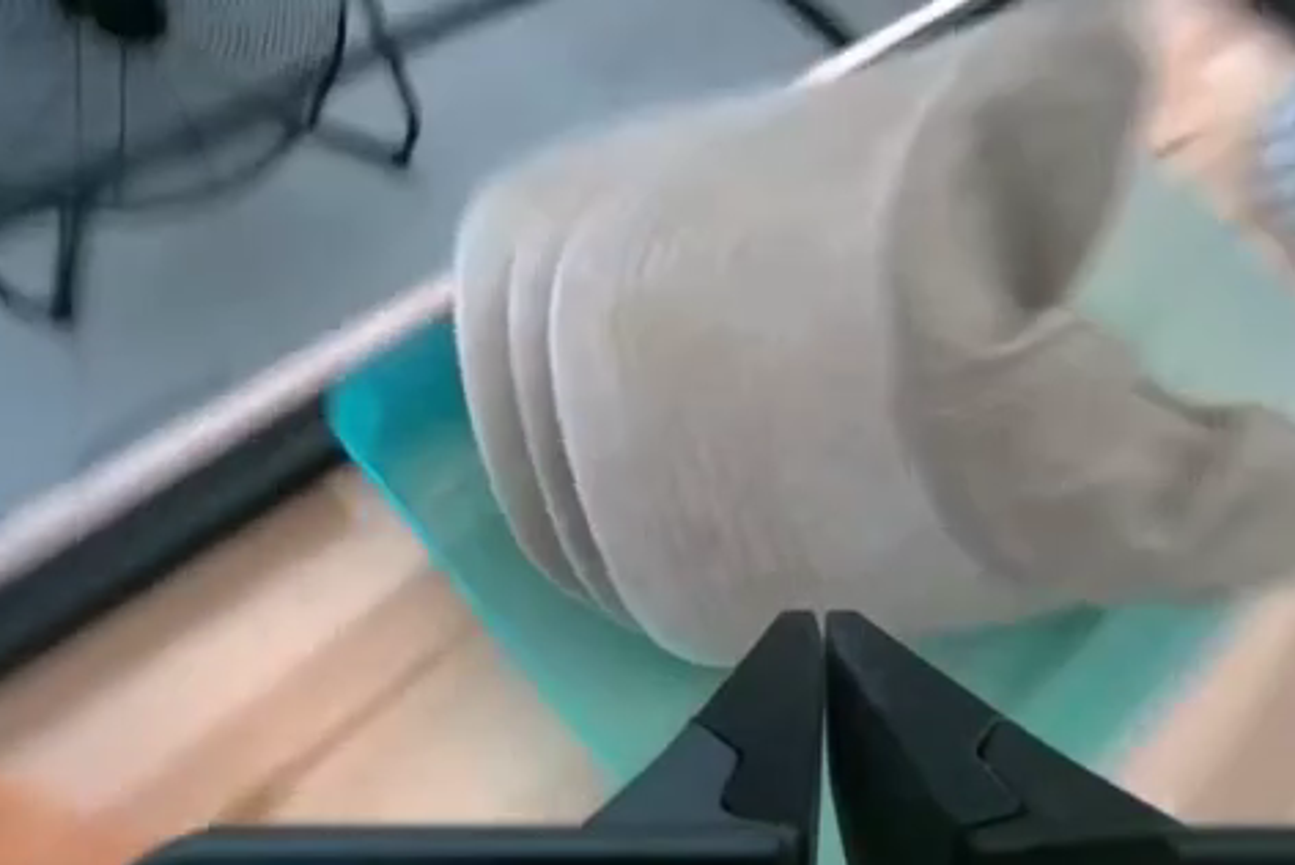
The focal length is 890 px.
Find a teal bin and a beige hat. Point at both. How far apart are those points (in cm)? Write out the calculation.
Teal bin: at (1074, 671), depth ≈ 27.0 cm
Beige hat: at (810, 410), depth ≈ 17.7 cm
Offset in the image plane ≈ 11.2 cm
Depth offset = 27.0 − 17.7 = 9.3 cm
Straight-line distance = √(offset in the image plane² + depth offset²) = √(11.2² + 9.3²) = 14.6 cm
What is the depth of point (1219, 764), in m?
0.267
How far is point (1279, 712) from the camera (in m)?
0.278
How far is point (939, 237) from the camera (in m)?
0.175
